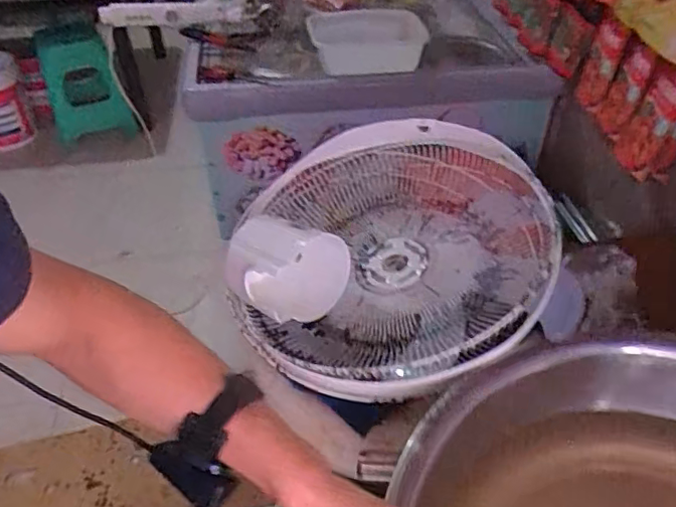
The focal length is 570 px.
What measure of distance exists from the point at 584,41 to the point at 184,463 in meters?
1.32

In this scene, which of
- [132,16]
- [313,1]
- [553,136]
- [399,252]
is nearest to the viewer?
[399,252]

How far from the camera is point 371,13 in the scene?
5.062ft

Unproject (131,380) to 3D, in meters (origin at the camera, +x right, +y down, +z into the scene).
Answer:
(-0.153, 0.095, 0.439)

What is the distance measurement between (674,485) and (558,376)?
18.4cm

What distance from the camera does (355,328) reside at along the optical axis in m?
0.76

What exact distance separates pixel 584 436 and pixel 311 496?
44.9 cm

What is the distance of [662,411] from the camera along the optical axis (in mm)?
693

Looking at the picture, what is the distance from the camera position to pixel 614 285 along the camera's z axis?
84.4 cm

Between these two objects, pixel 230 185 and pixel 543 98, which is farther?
pixel 230 185

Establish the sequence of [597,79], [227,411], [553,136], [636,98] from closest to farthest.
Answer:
[227,411] → [636,98] → [597,79] → [553,136]

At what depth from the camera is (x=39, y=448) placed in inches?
60.44

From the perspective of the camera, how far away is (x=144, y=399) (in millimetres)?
444

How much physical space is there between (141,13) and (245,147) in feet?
1.50

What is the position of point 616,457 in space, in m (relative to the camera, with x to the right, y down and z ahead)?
(0.349, 0.256, 0.695)

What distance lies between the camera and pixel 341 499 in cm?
41.5

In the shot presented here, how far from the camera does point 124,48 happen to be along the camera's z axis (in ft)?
8.61

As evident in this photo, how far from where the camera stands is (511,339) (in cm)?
66.9

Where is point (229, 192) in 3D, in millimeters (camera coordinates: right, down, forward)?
(-293, -166, 1599)

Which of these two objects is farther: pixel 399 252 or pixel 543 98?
pixel 543 98

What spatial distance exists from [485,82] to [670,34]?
0.45m

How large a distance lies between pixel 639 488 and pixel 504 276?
306 mm

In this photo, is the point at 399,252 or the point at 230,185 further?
the point at 230,185
